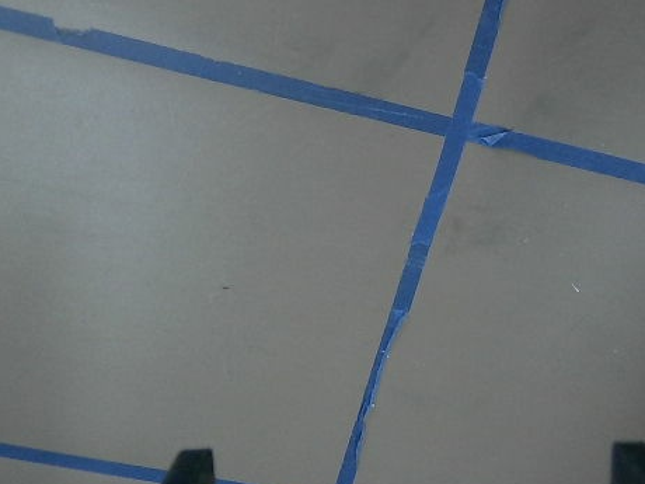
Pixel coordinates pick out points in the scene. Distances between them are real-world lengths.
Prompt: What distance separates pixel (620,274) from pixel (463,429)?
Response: Taking depth into account, pixel (620,274) and pixel (463,429) are 4.9in apart.

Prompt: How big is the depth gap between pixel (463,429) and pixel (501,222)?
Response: Pixel (463,429) sits deeper in the scene than pixel (501,222), by 1.9in.

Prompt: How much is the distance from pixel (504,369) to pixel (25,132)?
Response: Pixel (504,369) and pixel (25,132) sit about 10.7in from each other.

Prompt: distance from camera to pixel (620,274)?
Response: The camera sees pixel (620,274) at a depth of 13.3in.

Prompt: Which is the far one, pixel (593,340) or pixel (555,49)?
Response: Of the pair pixel (593,340) and pixel (555,49), the one farther out is pixel (593,340).

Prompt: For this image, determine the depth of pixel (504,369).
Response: Seen from the camera, pixel (504,369) lies at a depth of 14.1in.

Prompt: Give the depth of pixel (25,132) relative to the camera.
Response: The distance from the camera to pixel (25,132) is 12.2in.

